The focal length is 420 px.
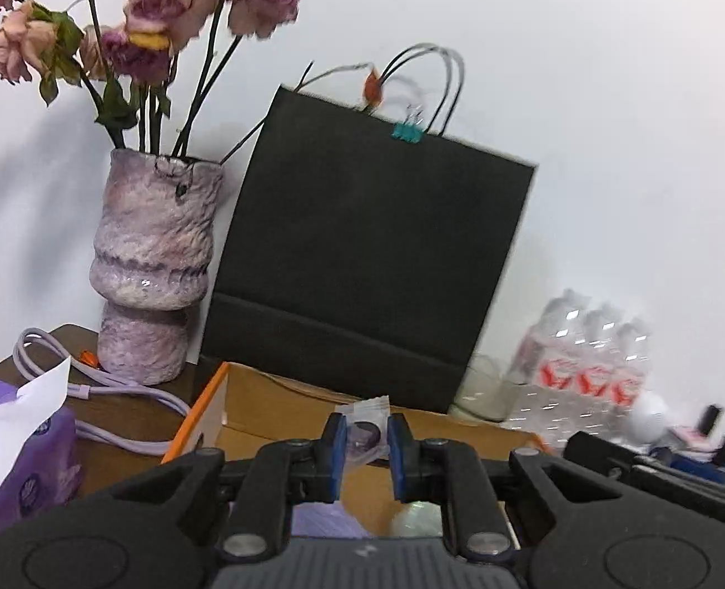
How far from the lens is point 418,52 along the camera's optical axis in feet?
1.40

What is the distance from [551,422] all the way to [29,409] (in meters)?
0.56

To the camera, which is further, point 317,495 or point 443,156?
point 443,156

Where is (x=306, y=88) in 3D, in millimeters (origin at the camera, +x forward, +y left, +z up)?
(428, 64, 235)

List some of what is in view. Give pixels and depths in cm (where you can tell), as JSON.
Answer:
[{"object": "small clear plastic bag", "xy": [366, 430]}, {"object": "open cardboard box", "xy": [271, 394], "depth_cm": 37.3}]

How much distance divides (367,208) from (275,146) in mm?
101

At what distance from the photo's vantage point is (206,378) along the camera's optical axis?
1.251 feet

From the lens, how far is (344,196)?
365 mm

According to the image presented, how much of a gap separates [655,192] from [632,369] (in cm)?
24.9

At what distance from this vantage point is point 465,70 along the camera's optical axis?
1.414ft

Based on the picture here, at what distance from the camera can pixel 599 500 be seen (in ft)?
0.23

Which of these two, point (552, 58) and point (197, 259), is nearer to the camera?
point (197, 259)

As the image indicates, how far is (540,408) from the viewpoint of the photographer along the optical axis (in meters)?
0.48

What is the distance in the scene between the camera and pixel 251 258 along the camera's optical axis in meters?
0.37

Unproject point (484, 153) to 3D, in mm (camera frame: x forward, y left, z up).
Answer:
(351, -110, 129)

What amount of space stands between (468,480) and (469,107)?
1.501 feet

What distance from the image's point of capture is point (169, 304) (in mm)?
372

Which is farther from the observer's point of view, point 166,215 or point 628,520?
point 166,215
